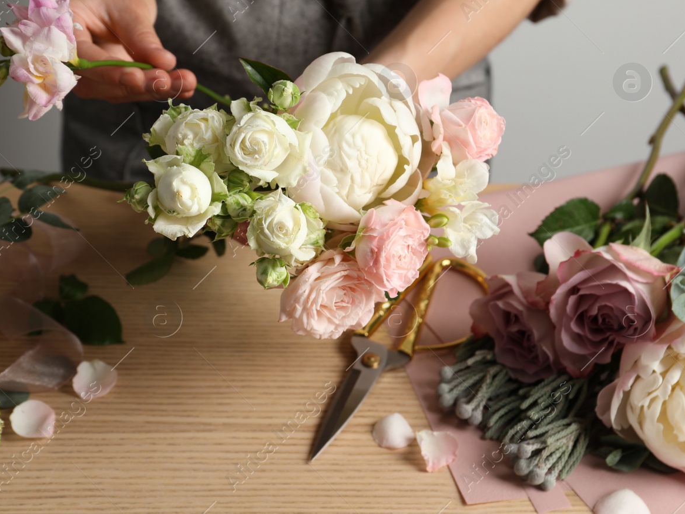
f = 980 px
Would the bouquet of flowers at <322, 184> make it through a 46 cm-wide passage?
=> yes
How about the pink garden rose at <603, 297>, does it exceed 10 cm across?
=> no
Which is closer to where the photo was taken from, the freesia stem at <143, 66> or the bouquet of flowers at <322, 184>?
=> Going with the bouquet of flowers.
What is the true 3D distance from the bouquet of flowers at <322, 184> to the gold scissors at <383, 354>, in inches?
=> The distance is about 7.9 in.
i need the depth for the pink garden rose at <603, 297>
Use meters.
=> Depth: 0.602 m.
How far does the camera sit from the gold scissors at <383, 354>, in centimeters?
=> Close to 68.5 cm.
